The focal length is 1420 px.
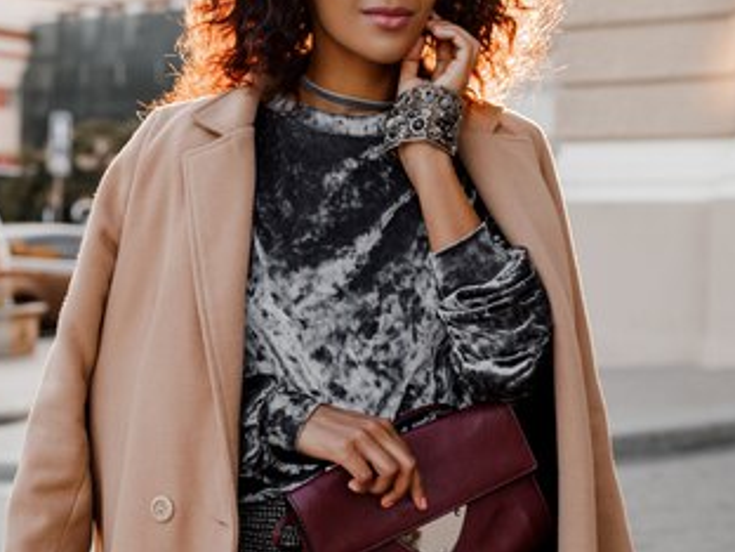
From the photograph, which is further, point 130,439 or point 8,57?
point 8,57

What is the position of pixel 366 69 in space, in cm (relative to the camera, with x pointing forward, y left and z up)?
(206, 0, 30)

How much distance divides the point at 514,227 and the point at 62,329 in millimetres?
658

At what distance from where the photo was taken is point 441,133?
6.35 feet

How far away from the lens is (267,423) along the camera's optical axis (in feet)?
6.26

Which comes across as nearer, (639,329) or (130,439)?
(130,439)

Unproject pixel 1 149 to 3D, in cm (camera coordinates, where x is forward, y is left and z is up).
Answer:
(5359, 1379, 474)

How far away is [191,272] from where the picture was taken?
1.92 m

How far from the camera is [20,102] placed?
5383 cm

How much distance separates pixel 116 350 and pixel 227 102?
15.2 inches

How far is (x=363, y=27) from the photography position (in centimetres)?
199

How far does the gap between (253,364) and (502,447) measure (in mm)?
363

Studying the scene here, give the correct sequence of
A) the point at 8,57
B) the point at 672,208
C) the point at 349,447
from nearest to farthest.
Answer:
the point at 349,447, the point at 672,208, the point at 8,57

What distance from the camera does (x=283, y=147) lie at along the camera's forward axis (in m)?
2.05

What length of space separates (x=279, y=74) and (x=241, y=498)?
0.62 m

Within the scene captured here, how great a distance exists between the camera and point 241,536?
194cm

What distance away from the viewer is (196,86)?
2212mm

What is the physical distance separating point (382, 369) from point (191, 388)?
0.84 ft

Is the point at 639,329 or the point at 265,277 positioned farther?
the point at 639,329

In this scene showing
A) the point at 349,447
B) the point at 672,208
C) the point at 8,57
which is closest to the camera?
the point at 349,447

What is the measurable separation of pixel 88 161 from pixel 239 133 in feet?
119

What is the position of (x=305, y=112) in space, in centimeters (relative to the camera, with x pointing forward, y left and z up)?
(206, 9, 24)

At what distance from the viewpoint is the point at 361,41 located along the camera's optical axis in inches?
78.5
